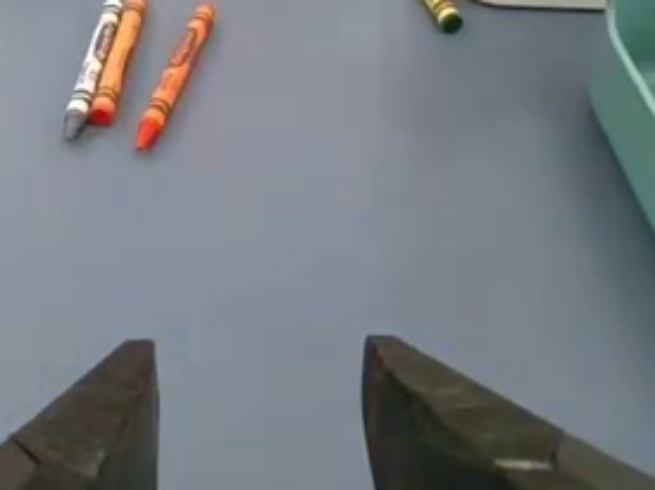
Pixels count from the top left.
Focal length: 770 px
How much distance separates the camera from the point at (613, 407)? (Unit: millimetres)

219mm

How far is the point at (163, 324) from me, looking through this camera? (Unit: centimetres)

22.4cm

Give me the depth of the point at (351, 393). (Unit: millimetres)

214mm

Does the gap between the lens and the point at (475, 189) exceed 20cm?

yes

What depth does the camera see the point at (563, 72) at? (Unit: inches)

12.7in

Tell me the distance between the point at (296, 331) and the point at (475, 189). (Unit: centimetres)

8.6cm

